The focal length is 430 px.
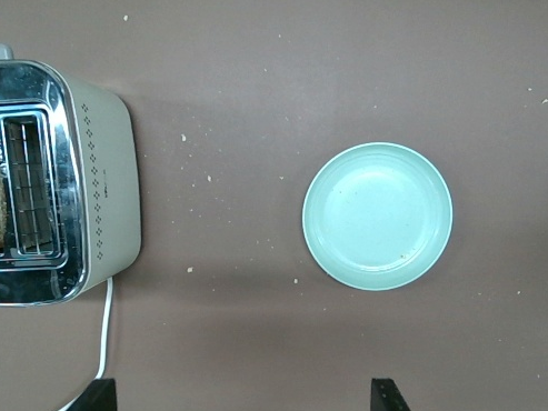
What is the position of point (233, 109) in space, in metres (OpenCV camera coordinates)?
(-0.054, -0.130, 0.591)

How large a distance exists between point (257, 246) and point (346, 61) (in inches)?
10.88

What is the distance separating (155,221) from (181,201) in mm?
48

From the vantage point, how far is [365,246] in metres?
0.591

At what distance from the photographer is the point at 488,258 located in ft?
1.947

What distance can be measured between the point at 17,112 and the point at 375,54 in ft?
1.407

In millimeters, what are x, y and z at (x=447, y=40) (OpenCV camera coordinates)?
(227, -216, 572)

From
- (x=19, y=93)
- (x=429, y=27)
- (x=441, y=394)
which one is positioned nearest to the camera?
(x=19, y=93)

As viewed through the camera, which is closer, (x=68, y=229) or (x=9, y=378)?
(x=68, y=229)

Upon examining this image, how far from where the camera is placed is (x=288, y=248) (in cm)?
60.4

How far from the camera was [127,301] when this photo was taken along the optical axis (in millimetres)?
620

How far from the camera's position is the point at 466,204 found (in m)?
0.589

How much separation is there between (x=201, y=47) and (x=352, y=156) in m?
0.250

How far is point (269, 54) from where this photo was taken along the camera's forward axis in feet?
1.914

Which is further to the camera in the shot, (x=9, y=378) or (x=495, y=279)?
(x=9, y=378)

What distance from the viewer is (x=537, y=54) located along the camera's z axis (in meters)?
0.569

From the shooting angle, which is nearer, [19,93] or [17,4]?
[19,93]

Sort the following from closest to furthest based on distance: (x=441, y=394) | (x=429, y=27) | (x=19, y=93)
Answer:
(x=19, y=93) < (x=429, y=27) < (x=441, y=394)

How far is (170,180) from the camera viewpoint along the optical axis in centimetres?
60.2

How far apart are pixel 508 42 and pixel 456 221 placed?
242mm

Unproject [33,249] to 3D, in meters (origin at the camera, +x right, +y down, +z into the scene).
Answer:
(-0.250, 0.046, 0.444)

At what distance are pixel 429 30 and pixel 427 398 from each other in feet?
1.680

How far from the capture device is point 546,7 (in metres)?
0.564
